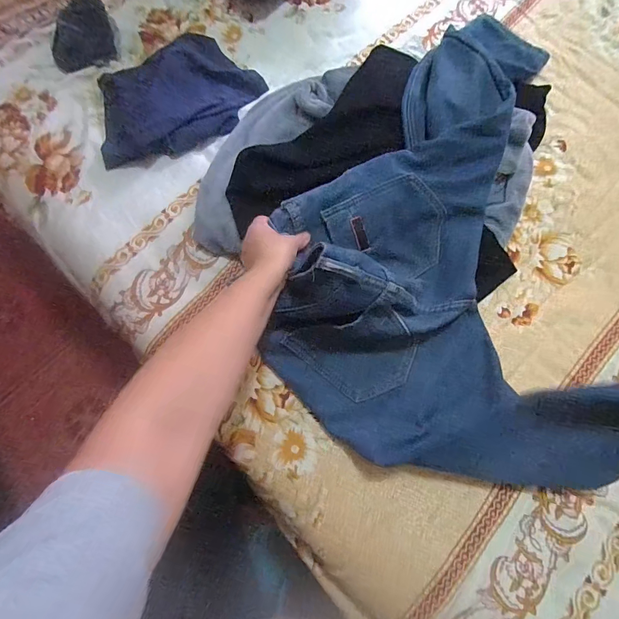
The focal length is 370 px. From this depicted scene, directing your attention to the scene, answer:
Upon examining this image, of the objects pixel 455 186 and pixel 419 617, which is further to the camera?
pixel 455 186

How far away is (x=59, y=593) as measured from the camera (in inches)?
6.73

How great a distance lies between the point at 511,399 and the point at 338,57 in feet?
2.136

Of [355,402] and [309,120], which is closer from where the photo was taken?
[355,402]

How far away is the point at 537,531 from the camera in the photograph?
1.494ft

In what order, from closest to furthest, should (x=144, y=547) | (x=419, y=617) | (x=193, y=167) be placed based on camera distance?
(x=144, y=547) → (x=419, y=617) → (x=193, y=167)

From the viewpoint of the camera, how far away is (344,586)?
18.71 inches

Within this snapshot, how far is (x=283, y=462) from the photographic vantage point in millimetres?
486

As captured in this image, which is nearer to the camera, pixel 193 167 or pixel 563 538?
pixel 563 538

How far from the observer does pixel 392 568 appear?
1.494ft

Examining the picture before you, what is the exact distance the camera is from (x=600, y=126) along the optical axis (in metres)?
0.644

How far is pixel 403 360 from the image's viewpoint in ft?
1.702

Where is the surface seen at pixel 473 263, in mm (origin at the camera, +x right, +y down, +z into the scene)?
(237, -67, 541)

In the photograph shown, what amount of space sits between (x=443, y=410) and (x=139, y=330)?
0.440 metres

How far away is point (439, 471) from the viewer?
0.476 meters

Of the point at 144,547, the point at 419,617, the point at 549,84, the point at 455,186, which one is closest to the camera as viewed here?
the point at 144,547

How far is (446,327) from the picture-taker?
1.758ft

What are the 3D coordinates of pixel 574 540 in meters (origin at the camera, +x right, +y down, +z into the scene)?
(0.325, 0.283, 0.456)

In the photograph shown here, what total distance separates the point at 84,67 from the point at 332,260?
2.159 feet

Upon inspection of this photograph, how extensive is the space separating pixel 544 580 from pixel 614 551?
0.097 meters

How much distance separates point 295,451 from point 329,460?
0.147 feet

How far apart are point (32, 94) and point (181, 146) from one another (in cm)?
29.4

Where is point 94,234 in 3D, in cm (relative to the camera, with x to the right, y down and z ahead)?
(-33.7, -11.8, 58.4)
